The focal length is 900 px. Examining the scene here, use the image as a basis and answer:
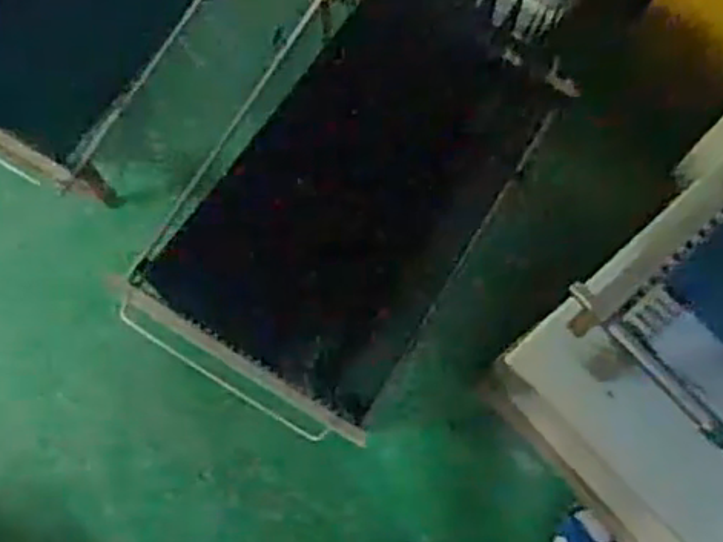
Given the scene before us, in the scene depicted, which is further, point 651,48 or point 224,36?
point 224,36

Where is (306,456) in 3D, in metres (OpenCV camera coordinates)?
(-0.089, 0.301, 1.437)

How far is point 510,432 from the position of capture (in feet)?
4.636

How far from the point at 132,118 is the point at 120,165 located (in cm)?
8.4

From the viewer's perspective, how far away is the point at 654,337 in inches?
39.31

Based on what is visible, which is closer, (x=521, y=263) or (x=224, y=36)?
(x=521, y=263)

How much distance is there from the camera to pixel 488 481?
55.85 inches

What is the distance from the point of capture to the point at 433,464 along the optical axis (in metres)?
1.425

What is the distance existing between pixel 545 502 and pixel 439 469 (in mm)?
174

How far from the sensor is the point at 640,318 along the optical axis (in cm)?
99.9

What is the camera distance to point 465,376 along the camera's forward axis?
1425 millimetres

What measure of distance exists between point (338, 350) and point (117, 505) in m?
0.436

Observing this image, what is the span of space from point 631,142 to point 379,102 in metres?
0.492

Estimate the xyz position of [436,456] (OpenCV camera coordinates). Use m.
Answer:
(0.120, 0.297, 1.425)

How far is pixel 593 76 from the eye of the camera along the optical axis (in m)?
1.539

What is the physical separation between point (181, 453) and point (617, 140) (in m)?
0.909

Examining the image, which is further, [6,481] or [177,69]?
[177,69]

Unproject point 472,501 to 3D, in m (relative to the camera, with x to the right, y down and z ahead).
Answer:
(0.176, 0.367, 1.418)

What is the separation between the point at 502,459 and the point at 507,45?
0.633 metres

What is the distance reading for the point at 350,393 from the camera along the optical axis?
1.412 m

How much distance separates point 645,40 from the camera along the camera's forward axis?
1.462 m
